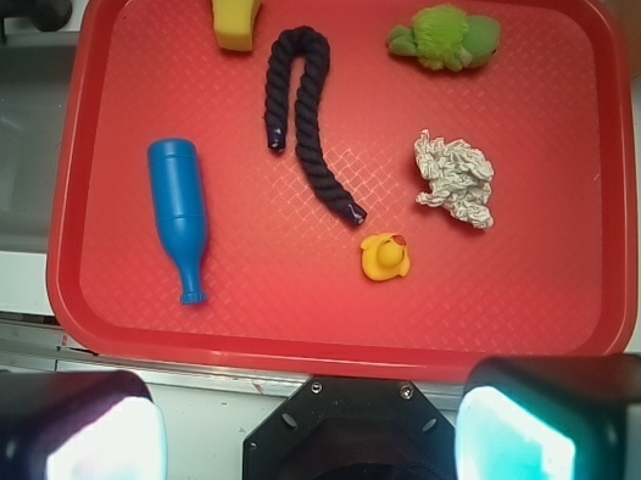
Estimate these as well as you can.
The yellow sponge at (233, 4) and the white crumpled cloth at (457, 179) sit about 20.3cm from each other.
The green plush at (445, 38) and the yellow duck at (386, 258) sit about 16.3cm from each other.
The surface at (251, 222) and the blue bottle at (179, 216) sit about 5.3cm from each other.
